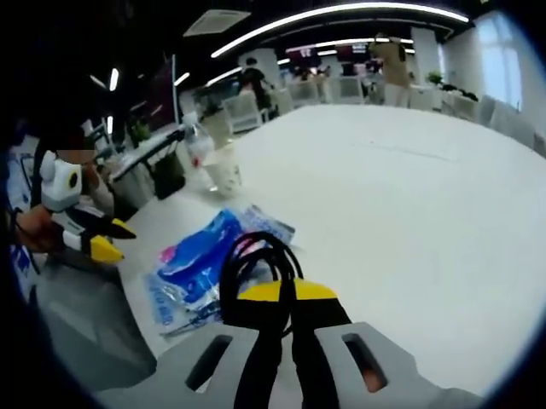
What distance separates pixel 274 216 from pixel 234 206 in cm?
8.7

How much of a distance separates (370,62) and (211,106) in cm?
368.8

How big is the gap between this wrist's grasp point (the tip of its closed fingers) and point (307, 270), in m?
0.067

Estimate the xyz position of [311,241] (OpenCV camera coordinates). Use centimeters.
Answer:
(3.8, 5.2, 21.9)

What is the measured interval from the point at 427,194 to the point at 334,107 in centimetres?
80.9

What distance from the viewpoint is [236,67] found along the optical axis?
3.231 m

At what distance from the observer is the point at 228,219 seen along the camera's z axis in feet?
0.716

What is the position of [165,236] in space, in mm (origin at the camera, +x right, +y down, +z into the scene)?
(-224, 71, 292)

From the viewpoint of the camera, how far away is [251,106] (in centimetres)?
218.2

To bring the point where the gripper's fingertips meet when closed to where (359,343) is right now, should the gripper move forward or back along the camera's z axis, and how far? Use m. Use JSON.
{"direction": "back", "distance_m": 0.085}

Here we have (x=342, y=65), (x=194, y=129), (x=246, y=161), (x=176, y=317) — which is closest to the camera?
(x=176, y=317)

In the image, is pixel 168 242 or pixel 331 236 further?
pixel 168 242

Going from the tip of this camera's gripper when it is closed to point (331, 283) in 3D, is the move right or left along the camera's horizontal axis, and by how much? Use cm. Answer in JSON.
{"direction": "right", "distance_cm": 4.0}

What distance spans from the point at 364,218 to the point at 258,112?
2404 mm

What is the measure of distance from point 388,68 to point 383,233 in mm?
2616

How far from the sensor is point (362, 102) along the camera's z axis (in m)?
1.969

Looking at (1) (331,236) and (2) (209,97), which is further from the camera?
(2) (209,97)

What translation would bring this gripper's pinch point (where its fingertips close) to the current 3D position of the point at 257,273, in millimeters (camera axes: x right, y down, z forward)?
(-38, 27, 63)

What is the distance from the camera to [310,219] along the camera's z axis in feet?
0.822

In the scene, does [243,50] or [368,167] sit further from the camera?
[243,50]

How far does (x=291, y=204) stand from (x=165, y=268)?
206mm

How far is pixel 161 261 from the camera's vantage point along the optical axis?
19.5 centimetres

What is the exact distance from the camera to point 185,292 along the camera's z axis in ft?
0.544

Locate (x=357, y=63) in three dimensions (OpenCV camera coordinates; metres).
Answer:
(1.317, -2.346, 2.243)

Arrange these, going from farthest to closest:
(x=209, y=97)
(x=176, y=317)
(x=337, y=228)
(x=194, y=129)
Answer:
(x=209, y=97) → (x=194, y=129) → (x=337, y=228) → (x=176, y=317)

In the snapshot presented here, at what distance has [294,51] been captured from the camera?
263.2 cm

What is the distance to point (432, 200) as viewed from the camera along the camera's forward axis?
21.0 centimetres
